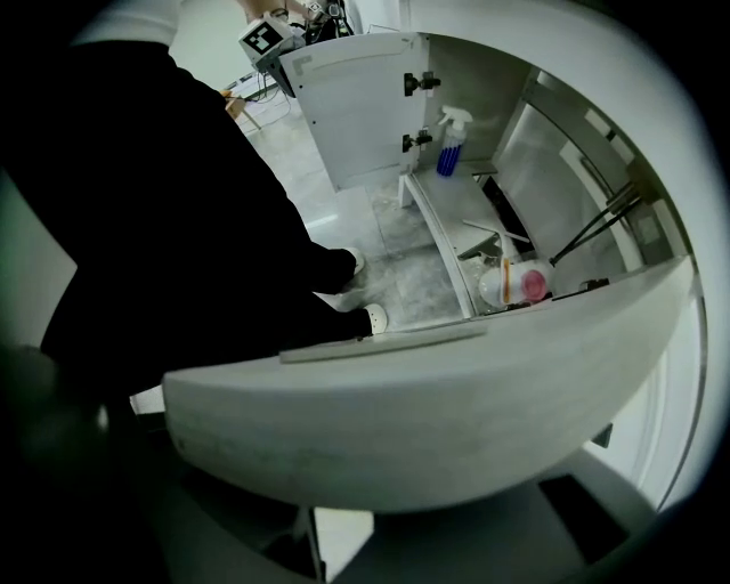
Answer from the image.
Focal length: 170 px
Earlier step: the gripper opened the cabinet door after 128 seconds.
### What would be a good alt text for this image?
Fisheye view of a person in black trousers standing next to an open white cabinet.

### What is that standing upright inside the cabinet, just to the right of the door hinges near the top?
It is a spray bottle with a white trigger top and a blue lower part.

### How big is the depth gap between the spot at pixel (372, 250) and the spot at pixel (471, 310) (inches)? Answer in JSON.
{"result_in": 12.0}

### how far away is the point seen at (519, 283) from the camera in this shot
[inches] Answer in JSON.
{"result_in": 14.8}

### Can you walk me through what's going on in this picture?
A fisheye view looks down into an open white cabinet with a few items inside. Someone in dark trousers and white shoes stands beside it on a grey tiled floor. Near the top edge there is some equipment with a black-and-white square marker and cables.

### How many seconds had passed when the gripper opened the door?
128 seconds

